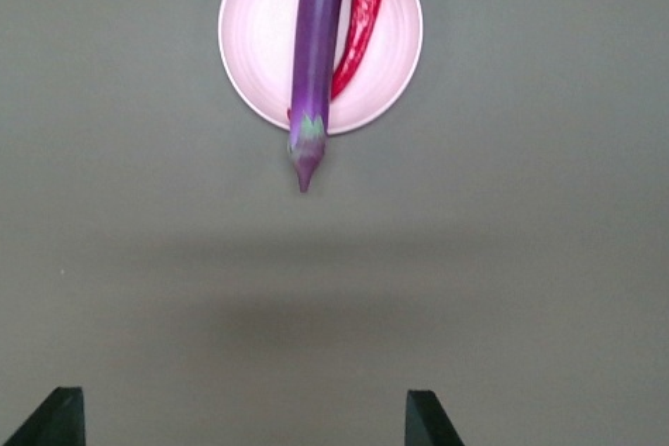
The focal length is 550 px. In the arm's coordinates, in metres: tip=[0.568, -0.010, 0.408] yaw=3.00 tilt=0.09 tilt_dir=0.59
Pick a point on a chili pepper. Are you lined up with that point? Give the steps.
Chili pepper: pixel (358, 26)
Spot straight below the gripper: (298, 196)
Error right in the picture ≈ 0.062 m
Error up in the picture ≈ 0.167 m
Picture right, in the arm's axes = (cos(yaw), sin(yaw)) = (cos(3.00), sin(3.00)) = (-0.990, 0.141)
Picture up, in the arm's axes = (-sin(yaw), cos(yaw)) = (-0.141, -0.990)
Move = error right · picture right + error up · picture up = 0.062 · (-0.990, 0.141) + 0.167 · (-0.141, -0.990) = (-0.085, -0.157) m
New position = tip + move = (0.568, -0.010) + (-0.085, -0.157) = (0.483, -0.167) m
Length of the move = √((-0.085)² + (-0.157)²) = 0.179 m
Lined up (within 0.02 m)? 0.179 ≥ 0.02, so no
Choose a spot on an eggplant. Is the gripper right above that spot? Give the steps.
Eggplant: pixel (319, 35)
Spot straight below the gripper: (298, 196)
Error right in the picture ≈ 0.025 m
Error up in the picture ≈ 0.154 m
Picture right, in the arm's axes = (cos(yaw), sin(yaw)) = (cos(3.00), sin(3.00)) = (-0.990, 0.141)
Picture up, in the arm's axes = (-sin(yaw), cos(yaw)) = (-0.141, -0.990)
Move = error right · picture right + error up · picture up = 0.025 · (-0.990, 0.141) + 0.154 · (-0.141, -0.990) = (-0.046, -0.149) m
New position = tip + move = (0.568, -0.010) + (-0.046, -0.149) = (0.522, -0.159) m
Length of the move = √((-0.046)² + (-0.149)²) = 0.156 m
Lined up (within 0.02 m)? 0.156 ≥ 0.02, so no
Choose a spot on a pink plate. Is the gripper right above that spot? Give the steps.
Pink plate: pixel (251, 35)
Spot straight below the gripper: (298, 196)
Error right in the picture ≈ -0.044 m
Error up in the picture ≈ 0.163 m
Picture right, in the arm's axes = (cos(yaw), sin(yaw)) = (cos(3.00), sin(3.00)) = (-0.990, 0.141)
Picture up, in the arm's axes = (-sin(yaw), cos(yaw)) = (-0.141, -0.990)
Move = error right · picture right + error up · picture up = -0.044 · (-0.990, 0.141) + 0.163 · (-0.141, -0.990) = (0.021, -0.168) m
New position = tip + move = (0.568, -0.010) + (0.021, -0.168) = (0.589, -0.178) m
Length of the move = √(0.021² + (-0.168)²) = 0.169 m
Lined up (within 0.02 m)? 0.169 ≥ 0.02, so no
